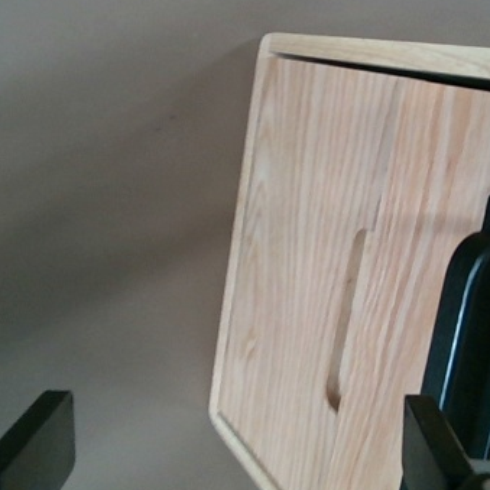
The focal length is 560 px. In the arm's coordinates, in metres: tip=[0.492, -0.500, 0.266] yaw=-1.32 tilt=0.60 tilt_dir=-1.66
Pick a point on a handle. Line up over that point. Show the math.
Handle: pixel (482, 325)
Where the gripper would land: (37, 158)
Error right in the image ~ 0.127 m
Error up in the image ~ -0.035 m
Image right, in the arm's axes = (cos(yaw), sin(yaw)) = (cos(-1.32), sin(-1.32)) = (0.248, -0.969)
Image up, in the arm's axes = (-sin(yaw), cos(yaw)) = (0.969, 0.248)
Move = error right * image right + error up * image up = 0.127 * (0.248, -0.969) + (-0.035) * (0.969, 0.248) = (-0.002, -0.132) m
Goal = tip + move = (0.492, -0.500) + (-0.002, -0.132) = (0.490, -0.632) m
Length of the move = sqrt((-0.002)**2 + (-0.132)**2) = 0.132 m
Lined up already (within 0.02 m)? 0.132 >= 0.02, so no
